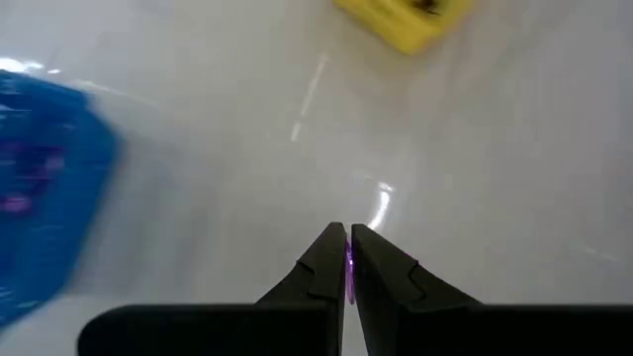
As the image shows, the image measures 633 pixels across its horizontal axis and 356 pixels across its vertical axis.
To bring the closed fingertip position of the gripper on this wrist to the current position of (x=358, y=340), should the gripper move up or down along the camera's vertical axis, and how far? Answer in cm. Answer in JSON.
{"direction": "down", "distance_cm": 9.6}

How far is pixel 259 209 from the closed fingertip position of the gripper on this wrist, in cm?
14.3

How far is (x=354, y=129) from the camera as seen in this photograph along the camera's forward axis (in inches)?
9.88

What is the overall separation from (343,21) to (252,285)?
22.1 cm

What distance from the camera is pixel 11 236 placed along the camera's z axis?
9.09 inches

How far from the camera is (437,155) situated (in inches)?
9.82

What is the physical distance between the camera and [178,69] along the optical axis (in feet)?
0.836

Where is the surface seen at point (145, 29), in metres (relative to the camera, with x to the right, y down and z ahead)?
(-0.142, -0.124, 0.259)

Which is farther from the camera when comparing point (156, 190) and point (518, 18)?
point (518, 18)

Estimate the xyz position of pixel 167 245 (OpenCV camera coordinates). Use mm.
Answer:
(-112, 48, 236)

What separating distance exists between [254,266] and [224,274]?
0.023 metres

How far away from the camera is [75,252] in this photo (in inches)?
9.01

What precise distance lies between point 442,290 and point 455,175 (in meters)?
0.203

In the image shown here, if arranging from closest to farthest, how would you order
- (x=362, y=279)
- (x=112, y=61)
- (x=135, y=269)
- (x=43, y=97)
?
(x=362, y=279), (x=43, y=97), (x=135, y=269), (x=112, y=61)

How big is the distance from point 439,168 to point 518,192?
64 millimetres

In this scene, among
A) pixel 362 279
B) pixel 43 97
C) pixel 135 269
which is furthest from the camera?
pixel 135 269

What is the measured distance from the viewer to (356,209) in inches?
9.56

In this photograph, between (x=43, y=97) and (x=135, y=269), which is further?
(x=135, y=269)

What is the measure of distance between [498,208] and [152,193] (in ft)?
0.868

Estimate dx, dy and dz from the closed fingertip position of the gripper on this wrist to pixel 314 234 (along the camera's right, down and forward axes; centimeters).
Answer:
(-1.4, 2.1, 13.0)

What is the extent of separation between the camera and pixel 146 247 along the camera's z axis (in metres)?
0.236

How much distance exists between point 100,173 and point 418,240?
0.238m

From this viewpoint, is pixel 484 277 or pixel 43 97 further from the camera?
pixel 484 277

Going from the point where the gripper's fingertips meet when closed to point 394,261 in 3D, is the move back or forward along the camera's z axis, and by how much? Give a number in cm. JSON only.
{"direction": "back", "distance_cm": 3.3}

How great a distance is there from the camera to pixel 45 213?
183mm

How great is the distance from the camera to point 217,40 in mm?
259

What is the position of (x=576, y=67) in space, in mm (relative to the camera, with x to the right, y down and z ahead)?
(211, -93, 260)
